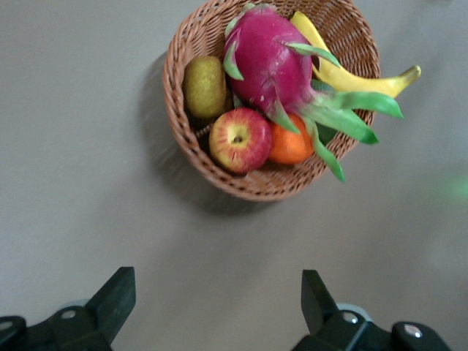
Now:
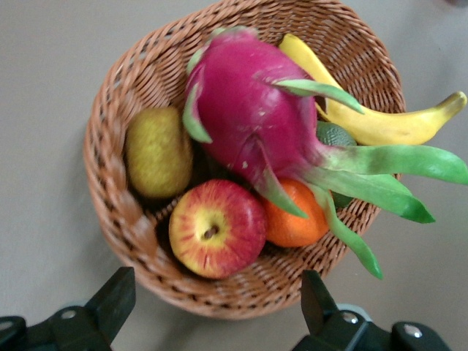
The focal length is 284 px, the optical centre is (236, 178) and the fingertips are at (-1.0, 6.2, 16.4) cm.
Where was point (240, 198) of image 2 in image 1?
[258, 119]
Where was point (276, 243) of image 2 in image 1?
[276, 159]
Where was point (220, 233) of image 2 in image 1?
[243, 140]
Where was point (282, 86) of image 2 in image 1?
[291, 47]
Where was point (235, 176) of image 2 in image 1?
[254, 107]
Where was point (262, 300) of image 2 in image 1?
[265, 191]
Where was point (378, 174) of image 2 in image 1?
[346, 110]
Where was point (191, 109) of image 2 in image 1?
[231, 57]
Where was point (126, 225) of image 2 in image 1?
[187, 128]
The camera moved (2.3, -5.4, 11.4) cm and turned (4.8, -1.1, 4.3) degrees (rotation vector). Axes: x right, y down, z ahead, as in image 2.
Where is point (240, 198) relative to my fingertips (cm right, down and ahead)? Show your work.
Match in image 1: (258, 119)
Lens distortion: small
Without the rotation = (258, 119) rotated by (-4.8, 1.1, -4.3) degrees = (260, 142)
Parallax in y = 142 − 198 = -56 px
Pixels from centre = 142 − 178 = -36 px
Depth = (focal length × move down − pixels from centre × move ahead) / parallax = (284 × (-5.4) − (-36) × 11.4) / (-56) = (-1533.6 − (-410.4)) / (-56) = -1123.2 / (-56) = 20.1 cm
Right of the camera = (x − centre x) × depth / focal length = (240 − 236) × 20.1 / 284 = 0.3 cm
Down from the camera = (y − centre y) × depth / focal length = (198 − 178) × 20.1 / 284 = 1.4 cm
From the fingertips = (right, down, depth) − fingertips = (0.3, 1.4, 20.1) − (-1.0, 6.2, 16.4) = (1.3, -4.8, 3.7) cm
Between the fingers? no
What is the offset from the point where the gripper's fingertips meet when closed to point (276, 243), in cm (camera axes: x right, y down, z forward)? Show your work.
Match in image 1: (276, 159)
Lens distortion: small
Without the rotation = (276, 159) rotated by (-4.8, 1.1, -4.3) degrees = (281, 180)
Parallax in y = 180 − 243 = -63 px
Pixels from centre = 180 − 178 = 2 px
Depth = (focal length × move down − pixels from centre × move ahead) / parallax = (284 × (-5.4) − 2 × 11.4) / (-63) = (-1533.6 − 22.8) / (-63) = -1556.4 / (-63) = 24.7 cm
Right of the camera = (x − centre x) × depth / focal length = (276 − 236) × 24.7 / 284 = 3.5 cm
Down from the camera = (y − centre y) × depth / focal length = (243 − 178) × 24.7 / 284 = 5.7 cm
From the fingertips = (right, down, depth) − fingertips = (3.5, 5.7, 24.7) − (-1.0, 6.2, 16.4) = (4.5, -0.5, 8.3) cm
Between the fingers? no
